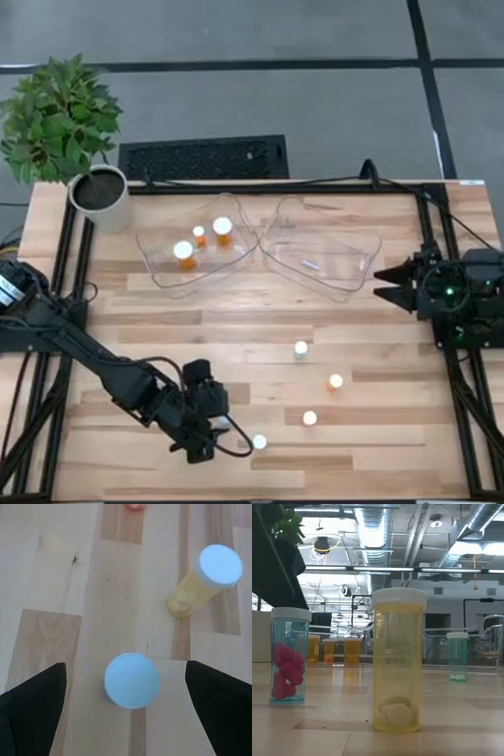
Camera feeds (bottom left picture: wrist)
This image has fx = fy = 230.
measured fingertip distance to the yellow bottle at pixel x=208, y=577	76mm
